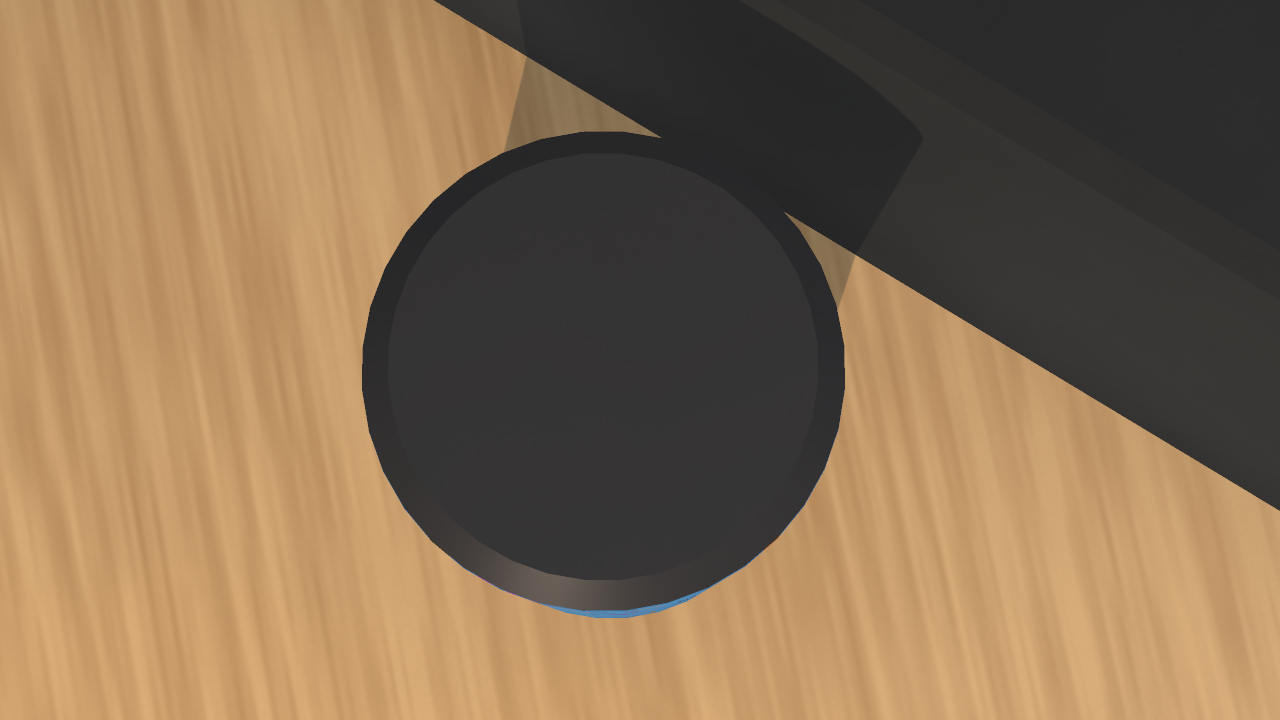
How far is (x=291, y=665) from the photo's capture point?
0.404m

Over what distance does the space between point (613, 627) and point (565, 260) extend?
0.432 ft

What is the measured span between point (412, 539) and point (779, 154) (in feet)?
0.335

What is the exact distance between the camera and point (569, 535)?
285 mm

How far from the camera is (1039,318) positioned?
37.7 centimetres

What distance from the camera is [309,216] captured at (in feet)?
1.360

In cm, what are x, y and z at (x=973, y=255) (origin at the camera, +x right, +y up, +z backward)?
(5.7, 1.8, -36.3)

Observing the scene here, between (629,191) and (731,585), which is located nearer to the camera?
(629,191)

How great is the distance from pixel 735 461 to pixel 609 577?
0.023 m

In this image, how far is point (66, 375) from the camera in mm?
410

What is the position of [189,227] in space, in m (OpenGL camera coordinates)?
(-0.087, 0.026, -0.414)

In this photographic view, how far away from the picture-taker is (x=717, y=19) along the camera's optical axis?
321 millimetres

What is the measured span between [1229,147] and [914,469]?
87 mm

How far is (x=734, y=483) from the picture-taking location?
28.6cm

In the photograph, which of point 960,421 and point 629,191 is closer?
point 629,191

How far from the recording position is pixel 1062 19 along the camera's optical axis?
1.368 ft
